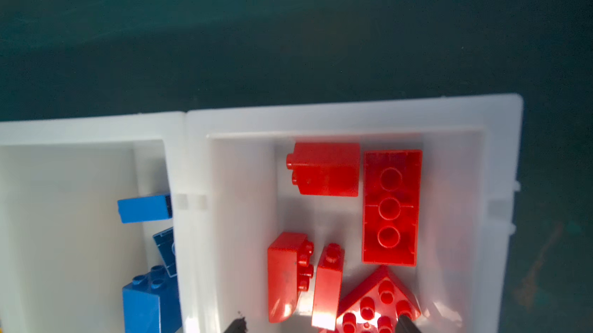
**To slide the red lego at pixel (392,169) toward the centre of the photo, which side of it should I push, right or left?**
Right.

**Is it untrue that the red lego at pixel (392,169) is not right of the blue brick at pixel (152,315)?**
Yes.

